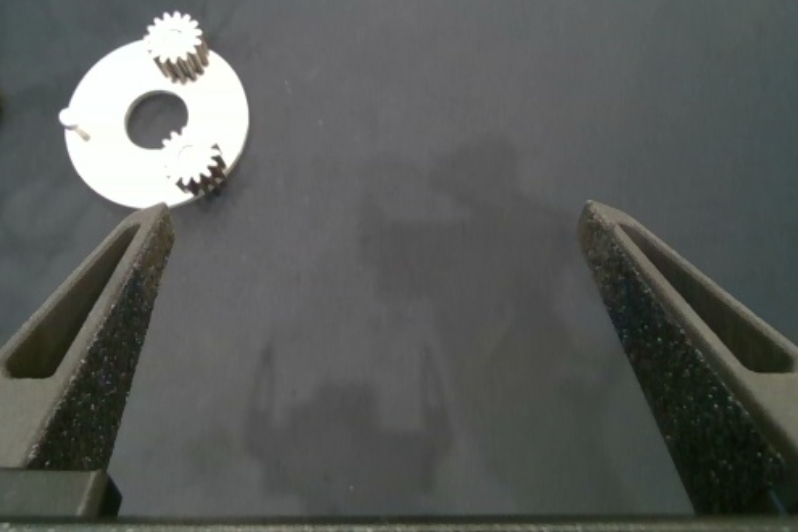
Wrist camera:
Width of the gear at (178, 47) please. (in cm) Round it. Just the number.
4

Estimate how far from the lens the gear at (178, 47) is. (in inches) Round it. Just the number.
15

